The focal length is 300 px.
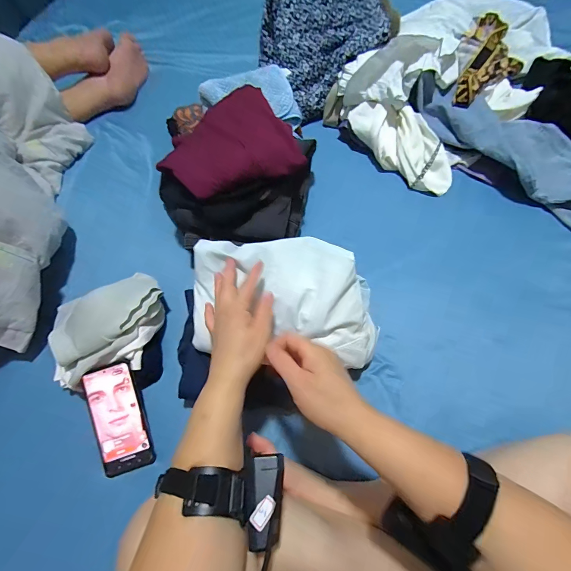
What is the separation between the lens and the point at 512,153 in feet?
1.844

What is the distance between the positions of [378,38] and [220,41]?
64.2cm

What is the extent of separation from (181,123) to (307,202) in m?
0.322

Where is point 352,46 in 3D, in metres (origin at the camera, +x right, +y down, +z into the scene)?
(0.143, -0.508, 0.631)

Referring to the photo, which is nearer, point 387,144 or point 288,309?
point 288,309

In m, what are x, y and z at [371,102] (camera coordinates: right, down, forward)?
(0.181, -0.384, 0.623)

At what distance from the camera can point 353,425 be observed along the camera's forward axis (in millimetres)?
274

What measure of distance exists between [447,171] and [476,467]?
1.883 ft

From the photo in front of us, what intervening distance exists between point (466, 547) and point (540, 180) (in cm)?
66.0

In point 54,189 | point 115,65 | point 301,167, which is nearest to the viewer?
point 301,167

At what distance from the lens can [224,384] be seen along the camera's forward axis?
313mm

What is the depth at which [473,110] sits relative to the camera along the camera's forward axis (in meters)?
0.605

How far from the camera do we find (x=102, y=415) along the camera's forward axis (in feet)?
1.558

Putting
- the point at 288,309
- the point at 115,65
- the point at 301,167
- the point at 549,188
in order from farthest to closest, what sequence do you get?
the point at 115,65, the point at 549,188, the point at 301,167, the point at 288,309

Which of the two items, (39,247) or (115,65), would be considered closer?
(39,247)

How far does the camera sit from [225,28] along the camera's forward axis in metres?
0.981

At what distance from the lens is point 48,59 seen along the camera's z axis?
2.105ft

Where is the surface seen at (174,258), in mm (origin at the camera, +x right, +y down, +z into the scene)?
(-239, -58, 640)

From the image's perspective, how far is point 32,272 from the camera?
19.90 inches

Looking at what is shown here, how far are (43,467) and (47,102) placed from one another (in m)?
0.790

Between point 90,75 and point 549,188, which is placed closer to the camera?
point 549,188

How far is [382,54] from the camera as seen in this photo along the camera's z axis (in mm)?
572

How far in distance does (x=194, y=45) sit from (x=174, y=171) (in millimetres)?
782
